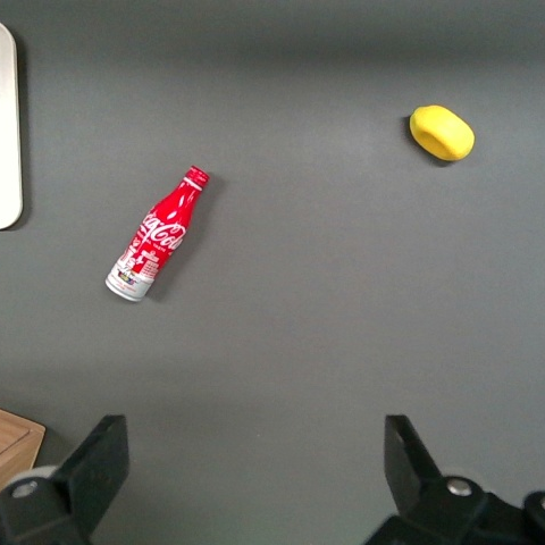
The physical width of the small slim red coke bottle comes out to 2.0 inches.
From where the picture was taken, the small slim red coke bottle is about 20.8 inches away.
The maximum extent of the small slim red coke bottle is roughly 7.2 inches.
